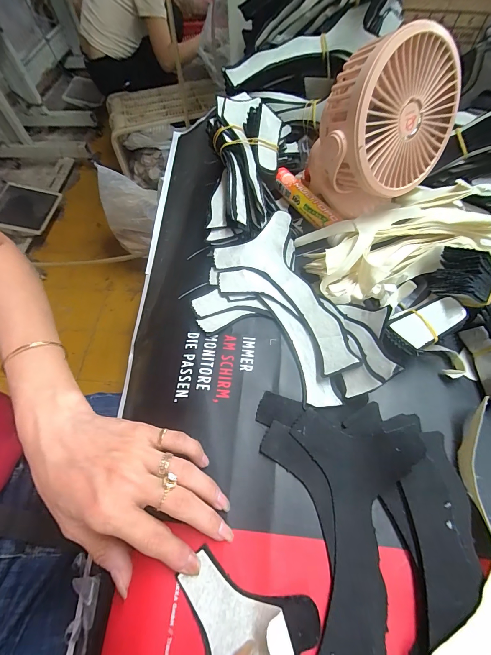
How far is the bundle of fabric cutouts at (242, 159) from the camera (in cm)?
34.0
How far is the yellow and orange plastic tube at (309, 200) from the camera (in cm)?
36.0
